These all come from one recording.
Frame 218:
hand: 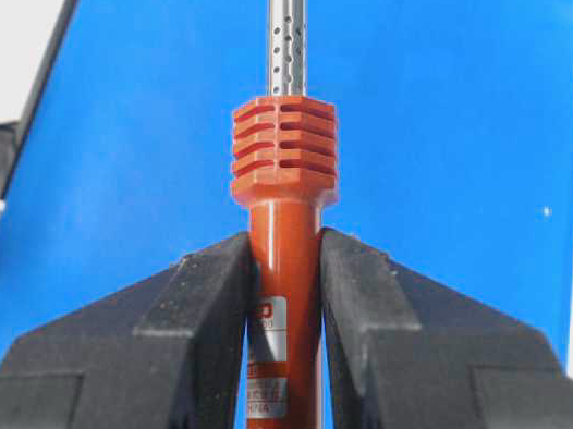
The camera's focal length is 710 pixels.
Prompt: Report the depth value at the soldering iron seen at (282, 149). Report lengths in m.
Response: 0.150 meters.

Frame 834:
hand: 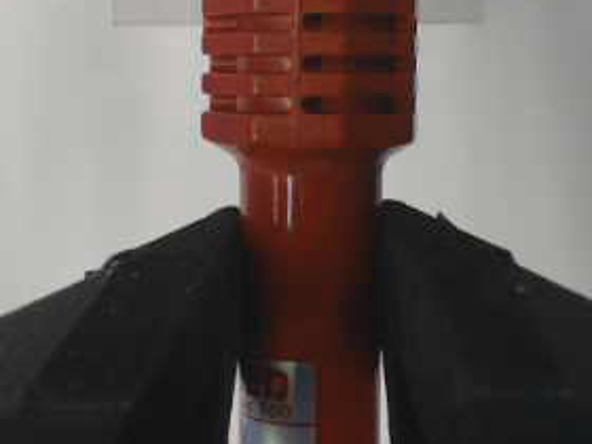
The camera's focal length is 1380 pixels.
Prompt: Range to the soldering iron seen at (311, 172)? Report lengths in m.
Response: 0.152 meters.

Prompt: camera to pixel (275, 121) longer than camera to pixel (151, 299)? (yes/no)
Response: Yes.

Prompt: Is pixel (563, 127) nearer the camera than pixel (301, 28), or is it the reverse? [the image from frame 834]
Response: Pixel (301, 28).

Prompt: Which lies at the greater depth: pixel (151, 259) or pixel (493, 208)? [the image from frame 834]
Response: Pixel (493, 208).

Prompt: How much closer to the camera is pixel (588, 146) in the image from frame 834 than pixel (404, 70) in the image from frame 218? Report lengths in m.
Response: 0.125 meters.

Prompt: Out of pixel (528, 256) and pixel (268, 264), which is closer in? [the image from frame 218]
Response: Pixel (268, 264).

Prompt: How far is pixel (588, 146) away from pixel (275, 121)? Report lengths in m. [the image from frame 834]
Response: 0.097 meters.

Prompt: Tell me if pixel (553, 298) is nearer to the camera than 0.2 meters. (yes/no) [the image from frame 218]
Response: No.

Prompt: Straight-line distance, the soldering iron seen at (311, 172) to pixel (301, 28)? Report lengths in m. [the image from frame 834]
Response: 0.016 meters.

